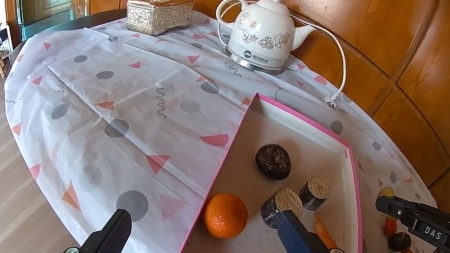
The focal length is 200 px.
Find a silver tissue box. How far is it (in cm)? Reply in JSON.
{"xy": [160, 14], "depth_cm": 39.9}
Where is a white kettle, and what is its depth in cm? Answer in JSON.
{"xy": [259, 36], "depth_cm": 35.0}
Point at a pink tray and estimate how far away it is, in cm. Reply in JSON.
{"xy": [305, 121], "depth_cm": 28.0}
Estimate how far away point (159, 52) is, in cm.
37.0
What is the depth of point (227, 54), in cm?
42.6
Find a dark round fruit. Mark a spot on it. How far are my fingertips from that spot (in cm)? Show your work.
Where the fingertips would meet: at (203, 206), depth ≈ 13.1 cm
Dark round fruit: at (273, 157), depth ≈ 21.1 cm
Ahead = object depth - fingertip depth = 21.1 - 13.1 = 8.0 cm
Right of the fingertips ≈ 7.7 cm
Down from the fingertips ≈ -3.1 cm
Total distance = √(ahead² + right² + down²) = √(8.0² + 7.7² + (-3.1)²) = 11.5 cm
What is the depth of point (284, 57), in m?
0.391
